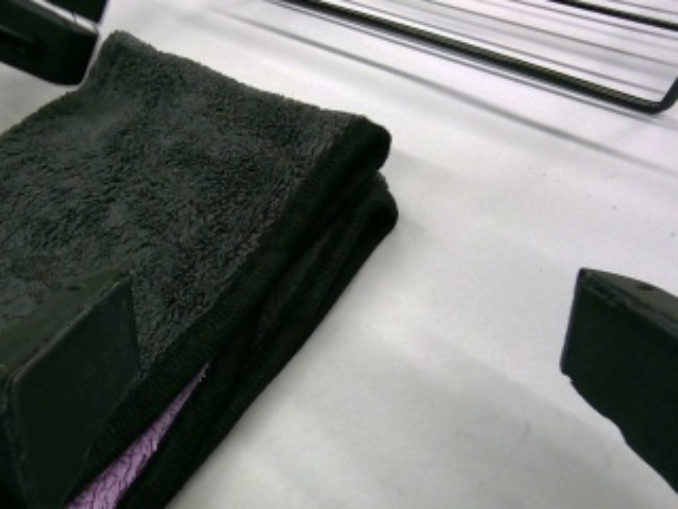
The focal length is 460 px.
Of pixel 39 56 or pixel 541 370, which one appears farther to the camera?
pixel 39 56

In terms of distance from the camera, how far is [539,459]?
0.385 ft

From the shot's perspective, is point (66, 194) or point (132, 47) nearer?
point (66, 194)

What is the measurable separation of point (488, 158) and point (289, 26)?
12.8 cm

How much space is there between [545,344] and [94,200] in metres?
0.148

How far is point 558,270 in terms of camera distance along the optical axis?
14.6 cm

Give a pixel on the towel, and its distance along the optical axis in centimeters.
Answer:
(121,213), 14.6 centimeters

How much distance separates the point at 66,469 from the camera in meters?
0.064

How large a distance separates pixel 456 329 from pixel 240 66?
160 mm

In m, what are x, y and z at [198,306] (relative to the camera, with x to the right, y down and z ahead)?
(-0.039, 0.014, 0.125)

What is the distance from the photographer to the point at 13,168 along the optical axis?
0.158 m

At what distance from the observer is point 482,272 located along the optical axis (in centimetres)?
14.7

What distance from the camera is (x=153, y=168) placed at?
155 mm

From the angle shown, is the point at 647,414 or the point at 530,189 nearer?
the point at 647,414

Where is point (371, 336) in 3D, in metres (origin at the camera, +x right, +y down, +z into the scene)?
(0.009, 0.024, 0.138)

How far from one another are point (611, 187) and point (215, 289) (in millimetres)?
136

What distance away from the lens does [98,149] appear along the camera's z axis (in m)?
0.165

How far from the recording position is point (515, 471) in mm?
116
